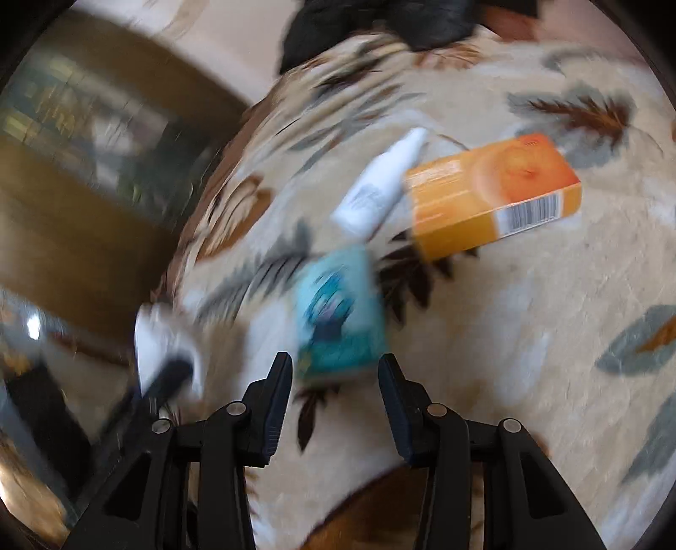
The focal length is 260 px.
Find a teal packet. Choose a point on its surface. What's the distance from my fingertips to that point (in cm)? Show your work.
Where the fingertips would meet: at (335, 364), depth ≈ 12.9 cm
Teal packet: at (339, 308), depth ≈ 14.1 cm
Ahead = object depth − fingertip depth = 14.1 − 12.9 = 1.2 cm
Right of the fingertips ≈ 0.2 cm
Down from the fingertips ≈ -2.8 cm
Straight-line distance = √(ahead² + right² + down²) = √(1.2² + 0.2² + (-2.8)²) = 3.1 cm
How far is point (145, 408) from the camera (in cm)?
11.3
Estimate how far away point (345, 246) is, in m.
0.180
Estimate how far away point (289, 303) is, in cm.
18.9
